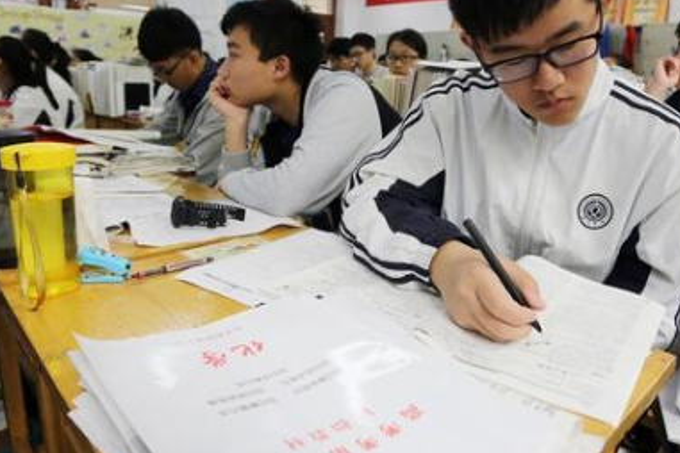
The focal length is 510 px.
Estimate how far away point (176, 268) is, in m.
0.802
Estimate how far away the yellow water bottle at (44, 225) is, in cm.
69.3
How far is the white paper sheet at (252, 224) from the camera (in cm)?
99.9
